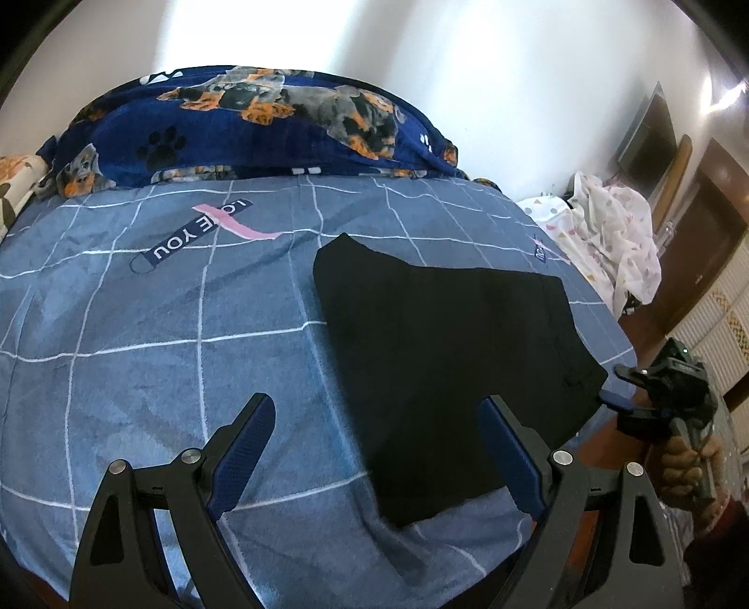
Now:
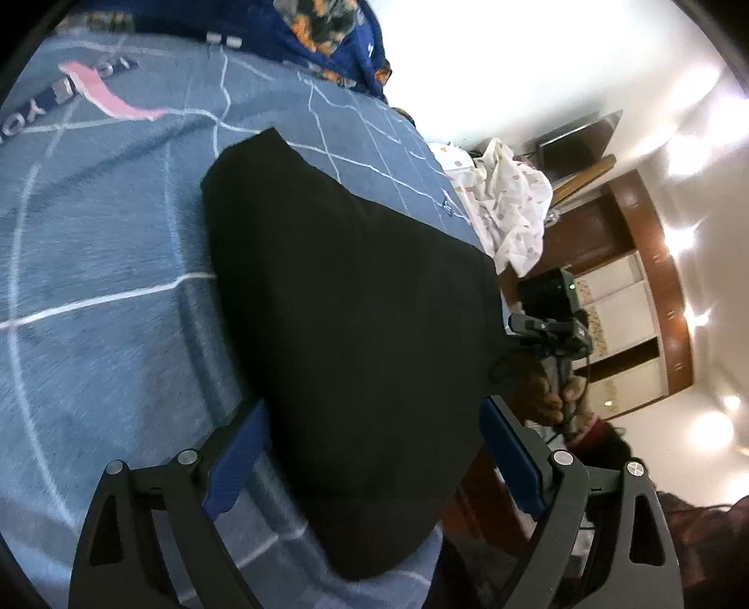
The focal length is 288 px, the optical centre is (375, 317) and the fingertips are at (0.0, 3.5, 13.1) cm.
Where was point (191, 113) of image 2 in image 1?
[298, 231]
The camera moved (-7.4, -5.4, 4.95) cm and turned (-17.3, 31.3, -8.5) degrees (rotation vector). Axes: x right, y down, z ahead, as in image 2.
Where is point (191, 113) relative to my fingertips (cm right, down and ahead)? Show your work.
In image 1: (298, 231)
Lens distortion: too large to triangulate
Depth ≈ 12.8 cm
Right of the camera ≈ -12.5 cm
Down from the camera ≈ -13.9 cm
From the fingertips = (right, down, depth) - fingertips = (-12.5, -13.9, 12.8) - (0.0, 3.5, 13.1) = (-12.5, -17.4, -0.3) cm
Between the fingers? no
